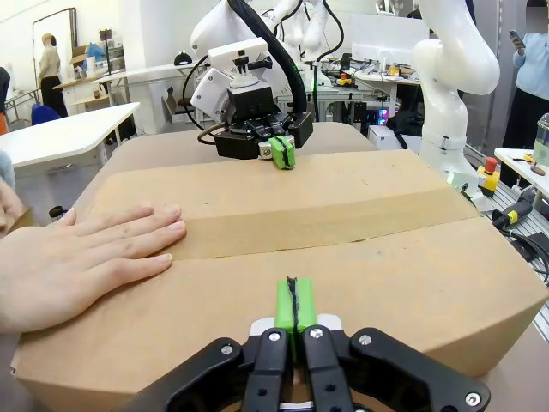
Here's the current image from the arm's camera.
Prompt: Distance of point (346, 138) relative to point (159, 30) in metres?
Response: About 3.867 m.

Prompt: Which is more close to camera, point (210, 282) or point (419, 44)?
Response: Pretty sure it's point (210, 282).

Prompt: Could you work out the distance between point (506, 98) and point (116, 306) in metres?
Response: About 3.689 m.

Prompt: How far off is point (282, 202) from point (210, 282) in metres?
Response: Roughly 0.102 m.

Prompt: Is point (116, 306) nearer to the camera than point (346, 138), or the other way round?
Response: That would be point (116, 306).

